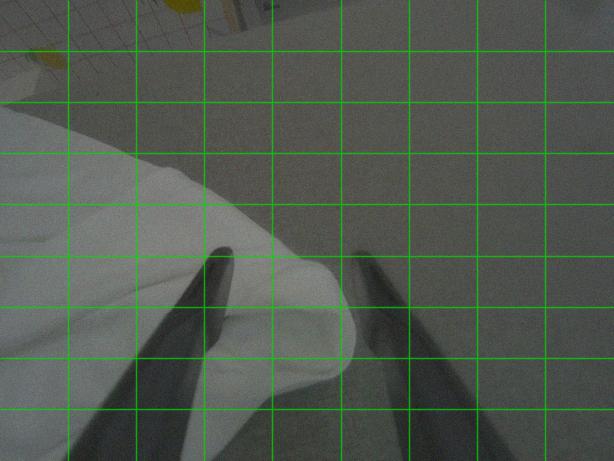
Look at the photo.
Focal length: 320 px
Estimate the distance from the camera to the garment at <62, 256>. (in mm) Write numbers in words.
One hundred fifty-six millimetres
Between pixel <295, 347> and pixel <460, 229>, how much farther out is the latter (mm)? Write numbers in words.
Thirty-two millimetres
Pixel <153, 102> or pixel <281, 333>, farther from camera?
Pixel <153, 102>
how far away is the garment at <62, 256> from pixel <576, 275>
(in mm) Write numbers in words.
Two hundred sixty-six millimetres
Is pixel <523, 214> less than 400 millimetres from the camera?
Yes
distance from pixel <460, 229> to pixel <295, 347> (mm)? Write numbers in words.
One hundred nine millimetres
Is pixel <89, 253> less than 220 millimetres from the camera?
Yes
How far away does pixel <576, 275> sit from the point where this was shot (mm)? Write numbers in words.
One hundred sixty-six millimetres
